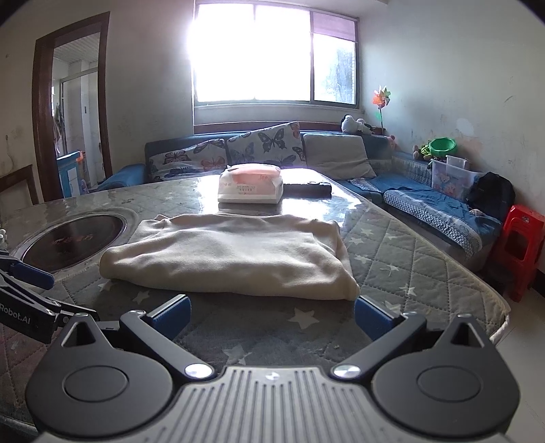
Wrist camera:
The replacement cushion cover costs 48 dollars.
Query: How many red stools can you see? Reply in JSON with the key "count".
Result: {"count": 1}
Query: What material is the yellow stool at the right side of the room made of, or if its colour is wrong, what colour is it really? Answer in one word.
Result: Red
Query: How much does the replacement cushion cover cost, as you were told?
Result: 48 dollars
Query: Find the distance between the sofa near (126, 177) and the spot near (307, 188).
Result: Best guess: 1.35 m.
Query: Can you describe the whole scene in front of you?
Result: I'm looking across a dark, star-patterned surface with a folded white and grey cloth on it, and a white and red container behind the cloth. Further back is a room with a blue sofa, patterned cushions, a bright window and a doorway on the left. A red stool stands at the right, and black gripper parts fill the bottom of the view.
